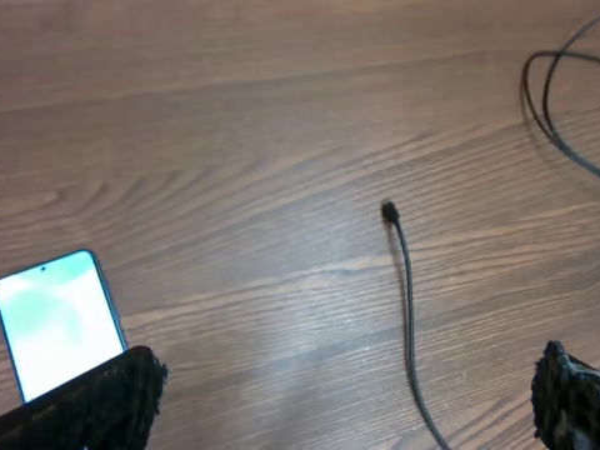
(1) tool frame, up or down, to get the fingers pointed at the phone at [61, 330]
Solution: Down.
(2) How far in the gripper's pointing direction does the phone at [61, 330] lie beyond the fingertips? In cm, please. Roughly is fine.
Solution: 18cm.
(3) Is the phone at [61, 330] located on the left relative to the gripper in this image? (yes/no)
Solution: Yes.
